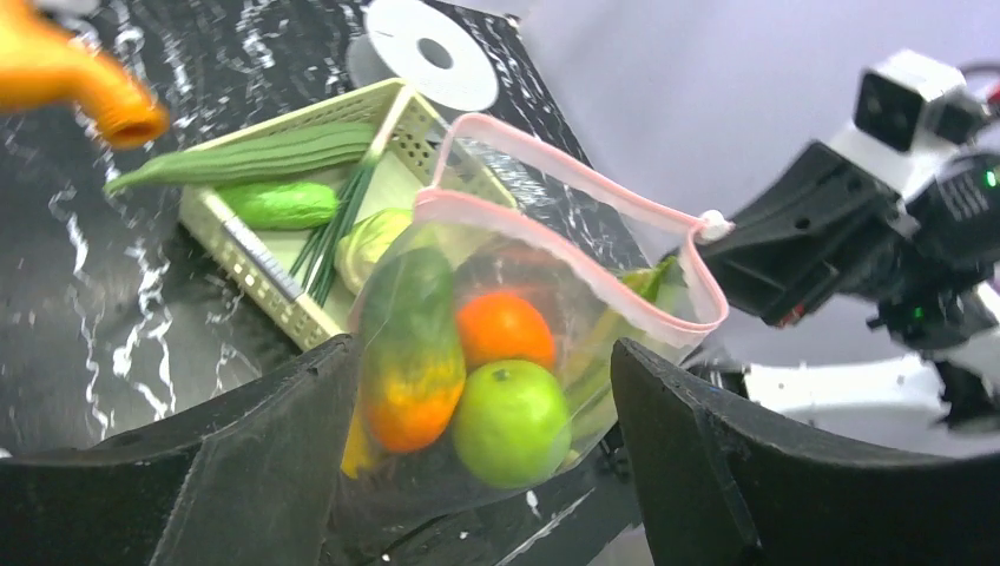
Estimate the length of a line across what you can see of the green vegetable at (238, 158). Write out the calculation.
Physical size ≈ 3.3 cm
Opposite edges: (235, 141), (243, 182)
Size in pixels = √((243 - 235)² + (182 - 141)²) = 42 px
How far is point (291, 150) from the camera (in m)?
0.460
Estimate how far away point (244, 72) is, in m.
0.568
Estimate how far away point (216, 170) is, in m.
0.386
